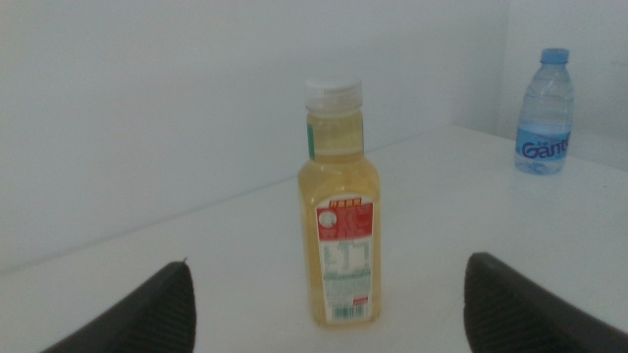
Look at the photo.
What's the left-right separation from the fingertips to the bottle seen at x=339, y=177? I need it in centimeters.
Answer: 1.4 centimeters to the right, roughly.
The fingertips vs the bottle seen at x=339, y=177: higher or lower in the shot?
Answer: In the shot, the fingertips appear lower than the bottle seen at x=339, y=177.
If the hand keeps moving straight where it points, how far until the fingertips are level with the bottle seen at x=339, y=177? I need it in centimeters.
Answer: Roughly 18.8 centimeters ahead of the tips.
